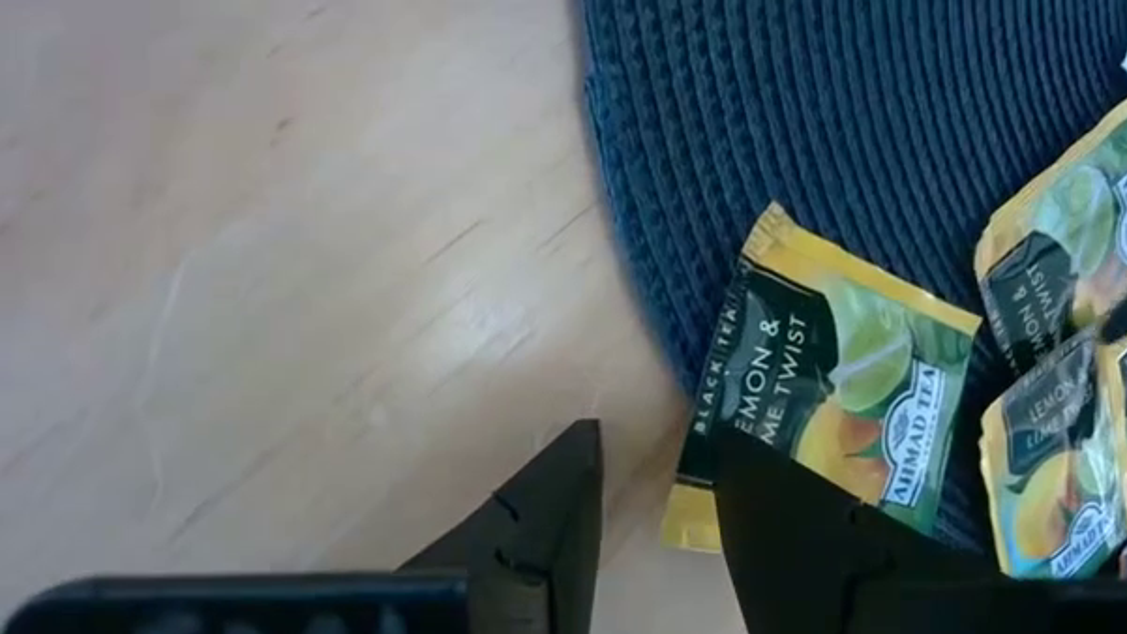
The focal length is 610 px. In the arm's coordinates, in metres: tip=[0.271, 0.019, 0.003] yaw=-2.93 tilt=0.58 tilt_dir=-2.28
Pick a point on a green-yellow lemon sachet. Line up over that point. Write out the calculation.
Green-yellow lemon sachet: at (824, 383)
Spot straight below the gripper: (660, 449)
Offset right in the image ≈ 0.035 m
Offset up in the image ≈ 0.011 m
Image right, in the arm's axes = (cos(yaw), sin(yaw)) = (cos(-2.93), sin(-2.93)) = (-0.978, -0.210)
Image up, in the arm's axes = (-sin(yaw), cos(yaw)) = (0.210, -0.978)
Move = offset right × image right + offset up × image up = 0.035 × (-0.978, -0.210) + 0.011 × (0.210, -0.978) = (-0.032, -0.018) m
Goal = tip + move = (0.271, 0.019) + (-0.032, -0.018) = (0.239, 0.001) m
Length of the move = √((-0.032)² + (-0.018)²) = 0.037 m
Lined up before the move (within 0.02 m)? 0.037 ≥ 0.02, so no
